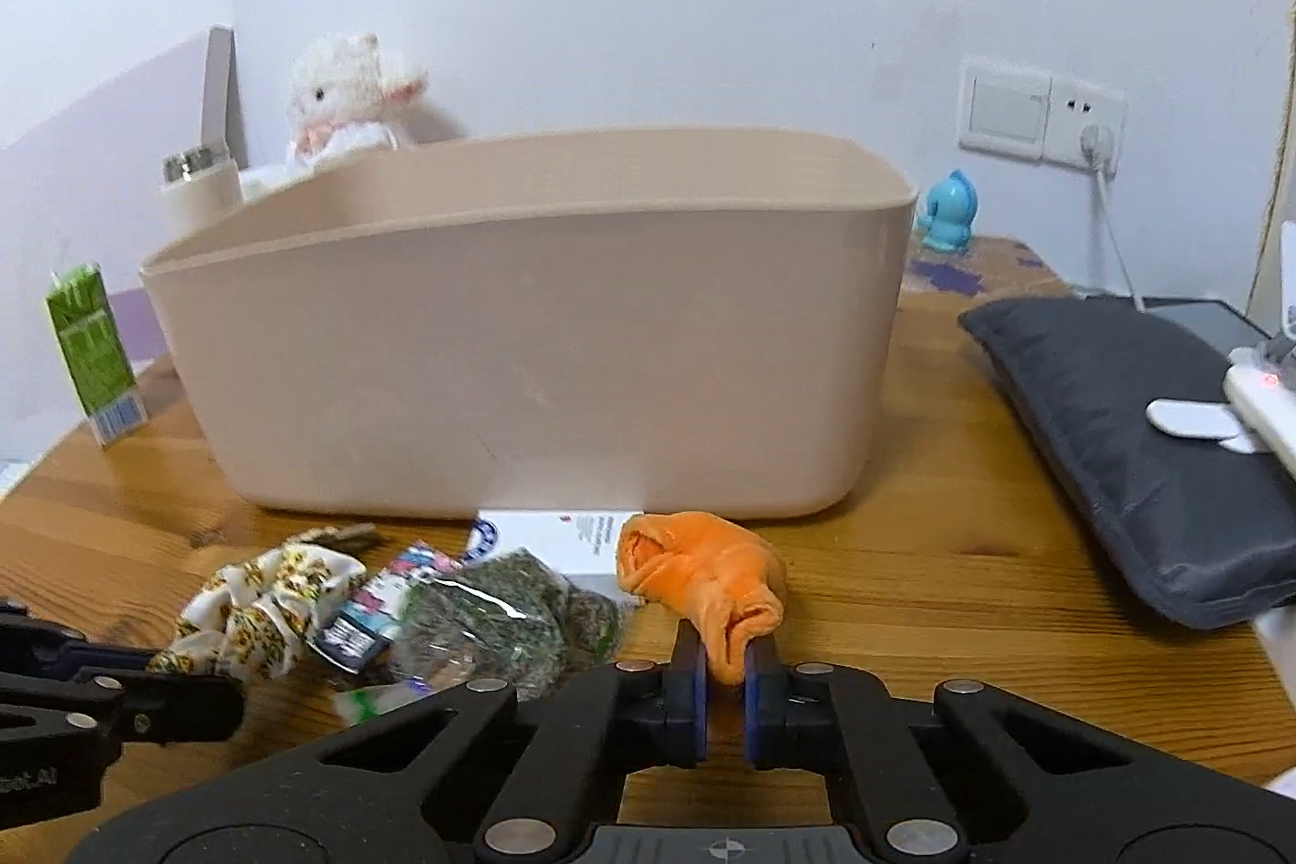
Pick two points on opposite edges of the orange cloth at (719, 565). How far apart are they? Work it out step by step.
True size ~ 2.4 cm
Endpoints: (675, 611), (751, 532)
Size in the image = sqrt((751 - 675)**2 + (611 - 532)**2) = 110 px
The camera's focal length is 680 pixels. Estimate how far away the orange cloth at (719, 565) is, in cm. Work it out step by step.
Depth = focal length * true size / size in the image = 680 * 2.4 / 110 = 14.8 cm
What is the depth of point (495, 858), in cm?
5.3
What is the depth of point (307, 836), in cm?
5.0
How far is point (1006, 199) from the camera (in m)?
0.593
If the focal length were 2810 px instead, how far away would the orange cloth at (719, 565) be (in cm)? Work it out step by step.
Depth = focal length * true size / size in the image = 2810 * 2.4 / 110 = 61.3 cm
